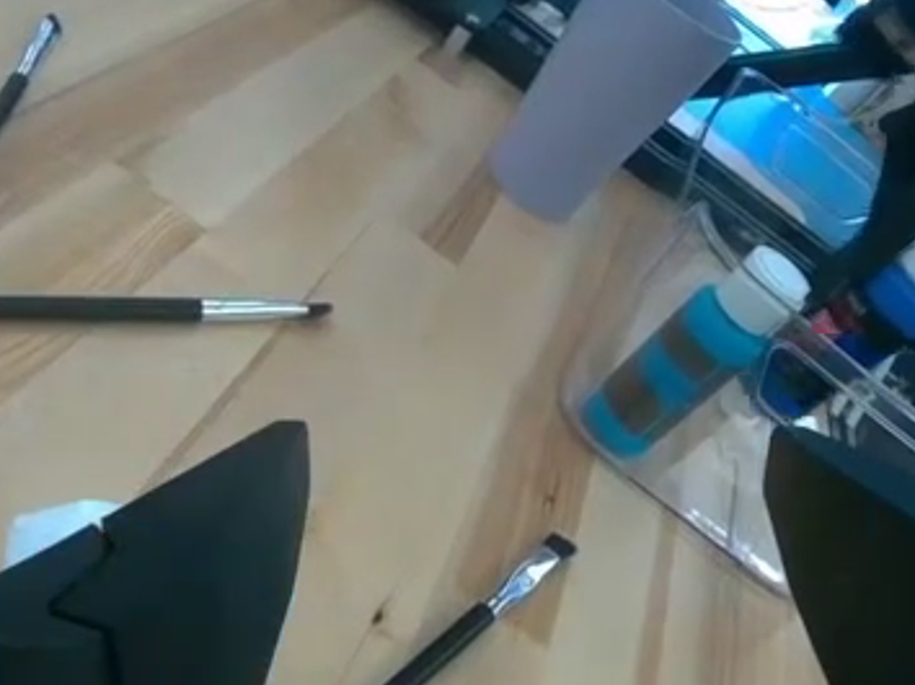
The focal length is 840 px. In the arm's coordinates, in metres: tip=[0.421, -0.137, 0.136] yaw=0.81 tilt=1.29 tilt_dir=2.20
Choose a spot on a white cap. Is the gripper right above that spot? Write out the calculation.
White cap: at (766, 288)
Spot straight below the gripper: below the image
Error right in the image ≈ 0.134 m
Error up in the image ≈ 0.165 m
Image right, in the arm's axes = (cos(yaw), sin(yaw)) = (cos(0.81), sin(0.81)) = (0.689, 0.724)
Image up, in the arm's axes = (-sin(yaw), cos(yaw)) = (-0.724, 0.689)
Move = error right × image right + error up × image up = 0.134 × (0.689, 0.724) + 0.165 × (-0.724, 0.689) = (-0.027, 0.211) m
Target = tip + move = (0.421, -0.137) + (-0.027, 0.211) = (0.394, 0.074) m
Distance to move = √((-0.027)² + 0.211²) = 0.213 m
Lined up (within 0.02 m)? 0.213 ≥ 0.02, so no
